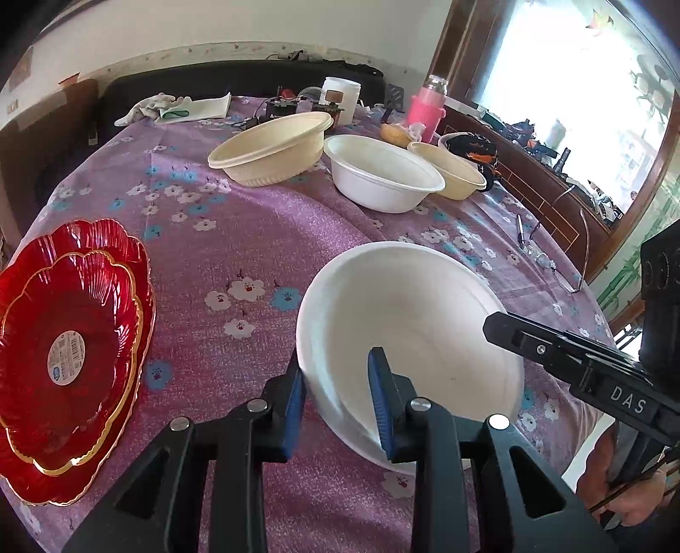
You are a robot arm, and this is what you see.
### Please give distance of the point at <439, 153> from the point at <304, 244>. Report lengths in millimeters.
The vector from the point at <439, 153> to the point at <304, 244> has a length of 357 millimetres.

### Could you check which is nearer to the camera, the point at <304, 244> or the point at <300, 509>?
Of the point at <304, 244> and the point at <300, 509>, the lower depth value goes to the point at <300, 509>.

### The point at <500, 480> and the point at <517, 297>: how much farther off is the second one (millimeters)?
How much farther the point at <517, 297> is than the point at <500, 480> from the camera: 215 millimetres.

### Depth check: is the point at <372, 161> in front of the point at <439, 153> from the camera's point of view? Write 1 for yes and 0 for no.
1

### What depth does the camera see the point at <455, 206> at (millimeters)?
The distance from the camera to the point at <455, 206> is 363 millimetres.

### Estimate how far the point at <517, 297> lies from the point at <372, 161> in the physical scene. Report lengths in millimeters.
A straight line from the point at <372, 161> to the point at <517, 297> would be 258 millimetres long.

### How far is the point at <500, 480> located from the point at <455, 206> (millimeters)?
distance from the point at <500, 480> to the point at <455, 206> is roughly 390 millimetres

